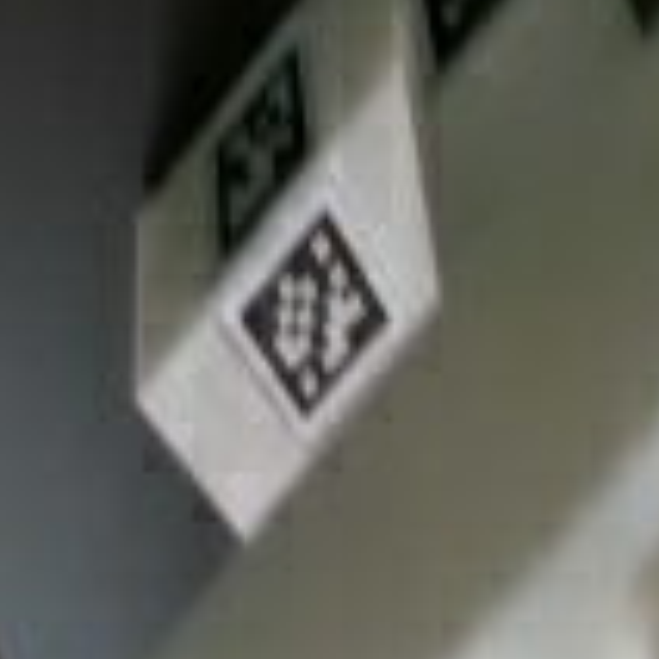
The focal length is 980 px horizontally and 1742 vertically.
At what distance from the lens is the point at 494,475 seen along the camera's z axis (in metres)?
0.11

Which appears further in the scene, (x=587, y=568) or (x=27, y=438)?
(x=27, y=438)

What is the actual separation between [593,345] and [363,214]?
71 millimetres

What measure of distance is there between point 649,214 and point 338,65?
0.252 ft

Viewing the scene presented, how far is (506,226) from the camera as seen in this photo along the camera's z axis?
121 mm

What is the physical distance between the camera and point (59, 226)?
20.4cm

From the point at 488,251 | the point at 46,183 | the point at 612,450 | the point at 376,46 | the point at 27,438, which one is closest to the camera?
the point at 612,450

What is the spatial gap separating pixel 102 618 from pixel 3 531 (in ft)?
0.09

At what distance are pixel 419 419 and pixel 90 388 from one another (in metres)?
0.12

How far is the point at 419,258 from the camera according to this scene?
0.574 ft

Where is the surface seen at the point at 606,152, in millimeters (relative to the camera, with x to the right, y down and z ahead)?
(32, -12, 114)

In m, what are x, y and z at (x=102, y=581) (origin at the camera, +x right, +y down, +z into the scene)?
(-0.054, 0.034, 0.239)

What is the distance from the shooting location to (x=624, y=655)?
10.4 centimetres

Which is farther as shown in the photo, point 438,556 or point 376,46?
point 376,46

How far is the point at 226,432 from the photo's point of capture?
185 millimetres

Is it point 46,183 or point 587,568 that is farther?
point 46,183

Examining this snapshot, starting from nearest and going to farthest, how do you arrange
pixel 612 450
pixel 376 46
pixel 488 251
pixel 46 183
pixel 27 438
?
pixel 612 450, pixel 488 251, pixel 376 46, pixel 46 183, pixel 27 438

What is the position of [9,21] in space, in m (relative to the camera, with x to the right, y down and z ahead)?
(-0.061, -0.033, 0.187)

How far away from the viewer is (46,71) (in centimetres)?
19.2

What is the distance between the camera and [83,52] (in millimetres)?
191

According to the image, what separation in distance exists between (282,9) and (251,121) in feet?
0.05

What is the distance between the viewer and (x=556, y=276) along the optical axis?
11.2cm
